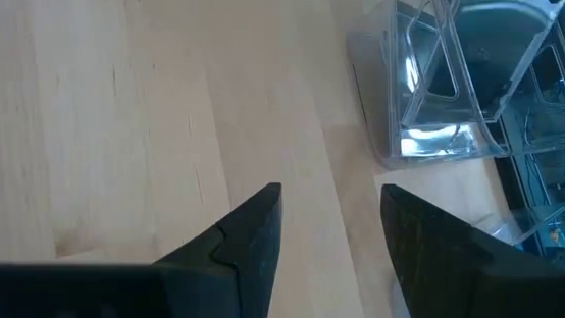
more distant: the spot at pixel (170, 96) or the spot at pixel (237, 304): The spot at pixel (170, 96)
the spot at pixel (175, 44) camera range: 22 centimetres
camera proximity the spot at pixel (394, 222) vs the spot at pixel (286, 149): The spot at pixel (394, 222)
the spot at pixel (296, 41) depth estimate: 28 centimetres
